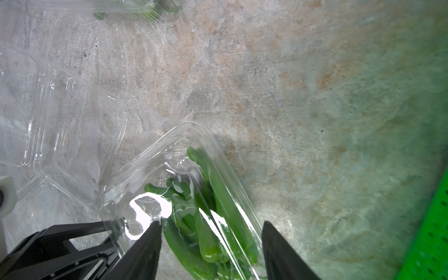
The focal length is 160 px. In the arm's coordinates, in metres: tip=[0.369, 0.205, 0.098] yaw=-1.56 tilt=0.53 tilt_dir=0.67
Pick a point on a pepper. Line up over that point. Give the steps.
Pepper: pixel (201, 269)
Spot straight below the gripper: (242, 184)
Gap right in the image ≈ -0.030 m
Gap up in the image ≈ -0.066 m
Image right, in the arm's axes = (cos(yaw), sin(yaw)) = (cos(-1.56), sin(-1.56)) = (0.011, -1.000)
Image up, in the arm's axes = (-sin(yaw), cos(yaw)) = (1.000, 0.011)
Move = gap right × image right + gap up × image up = -0.030 × (0.011, -1.000) + (-0.066) × (1.000, 0.011) = (-0.066, 0.029) m
Target = tip + move = (0.369, 0.205) + (-0.066, 0.029) = (0.303, 0.234) m
Distance to move = √((-0.066)² + 0.029²) = 0.072 m
Lined up before moving (within 0.02 m)? 0.072 ≥ 0.02, so no
